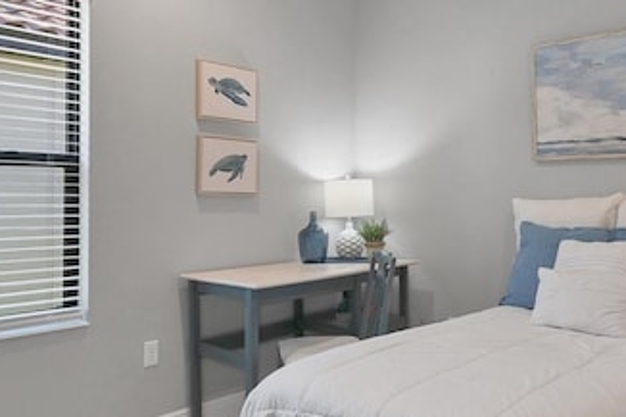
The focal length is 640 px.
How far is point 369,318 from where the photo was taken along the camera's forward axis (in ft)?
9.79

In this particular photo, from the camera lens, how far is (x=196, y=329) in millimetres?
3314

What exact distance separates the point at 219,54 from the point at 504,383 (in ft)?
7.80

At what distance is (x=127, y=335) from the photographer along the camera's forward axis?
3.10 meters

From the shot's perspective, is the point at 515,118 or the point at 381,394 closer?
the point at 381,394

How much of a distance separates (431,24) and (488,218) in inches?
47.9

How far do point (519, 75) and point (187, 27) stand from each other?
176 centimetres

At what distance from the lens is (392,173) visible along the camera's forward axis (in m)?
4.00

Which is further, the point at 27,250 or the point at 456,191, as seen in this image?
the point at 456,191

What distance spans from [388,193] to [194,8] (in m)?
1.59

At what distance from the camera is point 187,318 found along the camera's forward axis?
3.33 metres

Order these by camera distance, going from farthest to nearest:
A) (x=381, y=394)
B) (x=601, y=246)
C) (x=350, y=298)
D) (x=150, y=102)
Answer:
(x=350, y=298) → (x=150, y=102) → (x=601, y=246) → (x=381, y=394)

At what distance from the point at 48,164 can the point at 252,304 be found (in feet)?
3.49

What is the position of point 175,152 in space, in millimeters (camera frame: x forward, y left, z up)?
(3250, 672, 279)

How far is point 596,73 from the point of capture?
3063mm

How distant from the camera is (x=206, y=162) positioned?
3353 mm

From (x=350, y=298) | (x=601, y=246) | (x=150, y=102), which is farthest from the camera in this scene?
(x=350, y=298)

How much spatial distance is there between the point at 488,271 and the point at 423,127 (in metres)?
0.95

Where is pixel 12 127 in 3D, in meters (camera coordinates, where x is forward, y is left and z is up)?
(2.74, 1.23, 0.33)

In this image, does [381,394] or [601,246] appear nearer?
[381,394]

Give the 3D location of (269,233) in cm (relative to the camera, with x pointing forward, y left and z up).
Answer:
(371, 24, -14)

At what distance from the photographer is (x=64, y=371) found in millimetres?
2890

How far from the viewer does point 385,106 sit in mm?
4034
